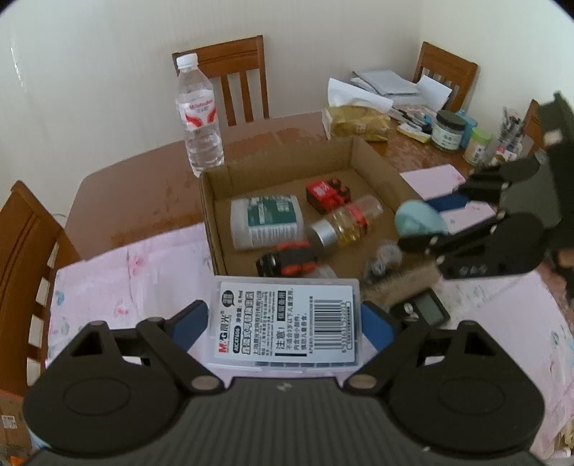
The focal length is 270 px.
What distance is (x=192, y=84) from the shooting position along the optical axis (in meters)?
0.335

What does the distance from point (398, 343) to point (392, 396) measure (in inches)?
1.11

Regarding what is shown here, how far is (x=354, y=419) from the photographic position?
0.046 m

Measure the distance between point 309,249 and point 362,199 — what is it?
96 mm

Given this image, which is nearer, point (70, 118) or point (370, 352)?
point (370, 352)

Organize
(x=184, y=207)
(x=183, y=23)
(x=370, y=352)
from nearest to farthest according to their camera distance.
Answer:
(x=370, y=352) < (x=184, y=207) < (x=183, y=23)

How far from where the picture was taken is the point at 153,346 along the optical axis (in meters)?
0.073

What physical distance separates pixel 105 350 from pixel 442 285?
14.00 inches

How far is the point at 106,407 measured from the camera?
0.138 feet

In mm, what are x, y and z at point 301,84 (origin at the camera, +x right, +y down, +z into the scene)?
(87, -777, 1158)

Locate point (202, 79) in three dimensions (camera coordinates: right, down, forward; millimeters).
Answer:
(-124, -247, 342)

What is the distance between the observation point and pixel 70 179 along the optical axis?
1.042 m

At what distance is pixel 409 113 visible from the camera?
0.586 m

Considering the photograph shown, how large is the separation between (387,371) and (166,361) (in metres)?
0.062

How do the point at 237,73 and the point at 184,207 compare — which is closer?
the point at 184,207

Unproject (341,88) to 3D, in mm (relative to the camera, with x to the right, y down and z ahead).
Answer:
(110, -293, 444)

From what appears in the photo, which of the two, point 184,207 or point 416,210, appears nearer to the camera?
point 416,210

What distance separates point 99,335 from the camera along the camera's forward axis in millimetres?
73

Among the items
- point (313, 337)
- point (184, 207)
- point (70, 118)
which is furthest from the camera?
point (70, 118)

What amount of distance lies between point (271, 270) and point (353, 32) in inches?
53.27

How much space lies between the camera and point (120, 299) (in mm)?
307

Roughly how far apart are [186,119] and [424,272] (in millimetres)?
388

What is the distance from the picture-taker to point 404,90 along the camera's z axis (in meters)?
0.997
